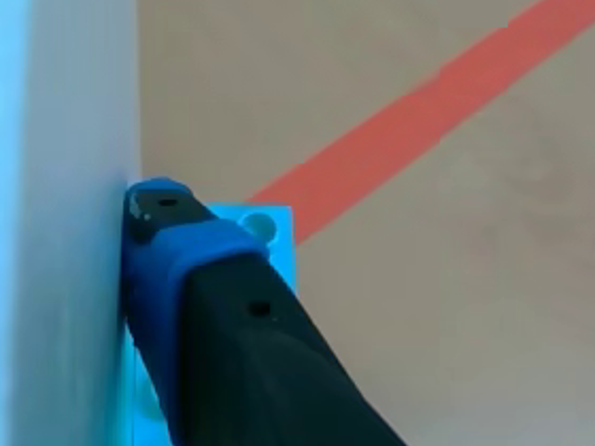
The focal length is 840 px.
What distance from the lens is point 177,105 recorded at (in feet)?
0.897

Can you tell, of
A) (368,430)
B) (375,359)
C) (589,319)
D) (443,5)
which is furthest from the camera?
(443,5)

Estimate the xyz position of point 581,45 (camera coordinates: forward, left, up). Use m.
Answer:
(0.337, -0.109, 0.069)

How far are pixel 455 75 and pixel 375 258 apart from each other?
9.0 centimetres

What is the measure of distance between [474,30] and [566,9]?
0.148 feet

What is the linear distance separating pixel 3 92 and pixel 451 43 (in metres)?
0.275

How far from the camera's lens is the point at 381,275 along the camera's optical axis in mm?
255

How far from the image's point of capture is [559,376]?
250mm

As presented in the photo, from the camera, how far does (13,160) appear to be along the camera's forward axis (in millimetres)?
64

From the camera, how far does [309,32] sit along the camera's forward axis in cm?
30.7

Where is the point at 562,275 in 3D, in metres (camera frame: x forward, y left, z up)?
(0.271, -0.081, -0.016)

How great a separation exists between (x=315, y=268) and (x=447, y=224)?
4.8 centimetres

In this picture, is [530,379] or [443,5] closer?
[530,379]

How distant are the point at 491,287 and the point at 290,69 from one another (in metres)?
0.101

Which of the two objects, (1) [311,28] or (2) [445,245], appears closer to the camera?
(2) [445,245]

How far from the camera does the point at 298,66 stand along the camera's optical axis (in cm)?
29.6

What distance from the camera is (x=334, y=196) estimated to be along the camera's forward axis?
26.7 cm

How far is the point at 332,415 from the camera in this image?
0.076 metres

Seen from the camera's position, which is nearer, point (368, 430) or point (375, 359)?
point (368, 430)

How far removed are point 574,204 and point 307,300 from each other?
103 millimetres

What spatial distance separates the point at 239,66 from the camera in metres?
0.290

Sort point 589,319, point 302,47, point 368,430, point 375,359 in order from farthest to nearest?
point 302,47, point 589,319, point 375,359, point 368,430

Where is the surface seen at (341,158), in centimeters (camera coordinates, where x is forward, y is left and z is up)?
(27.7, -1.4, 2.1)
